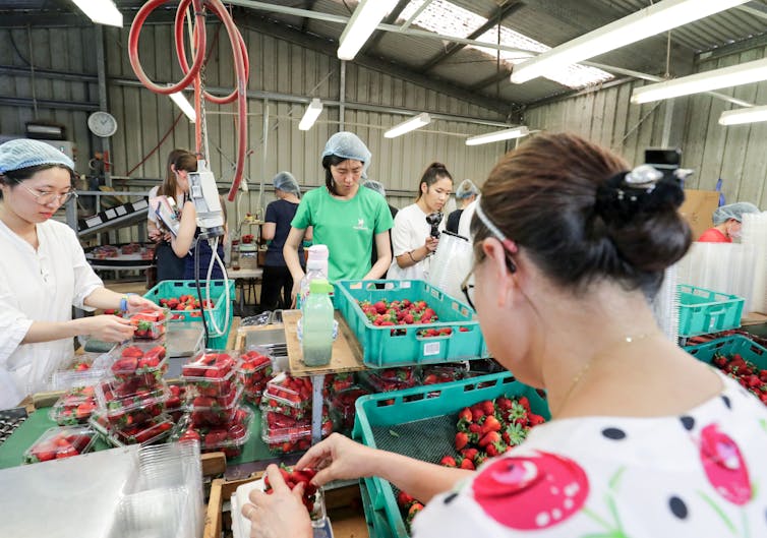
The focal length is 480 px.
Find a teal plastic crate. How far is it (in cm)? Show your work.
Position in the image: (406, 335)
Endpoints: (337, 306), (485, 347)
Apparent span = √((485 - 337)² + (347 - 306)²) = 154 px
Actual span ≈ 39.2 cm
Distance = focal length · actual span / apparent span = 480 · 39.2 / 154 = 122.2 cm
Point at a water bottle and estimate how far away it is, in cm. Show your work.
Position in the image: (317, 324)
Endpoints: (315, 365), (319, 279)
Apparent span = √((319 - 315)² + (365 - 279)²) = 86 px
Actual span ≈ 19.9 cm
Distance = focal length · actual span / apparent span = 480 · 19.9 / 86 = 111.1 cm
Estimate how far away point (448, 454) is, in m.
1.222
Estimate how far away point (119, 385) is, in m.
1.132
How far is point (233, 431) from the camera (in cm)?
119.0
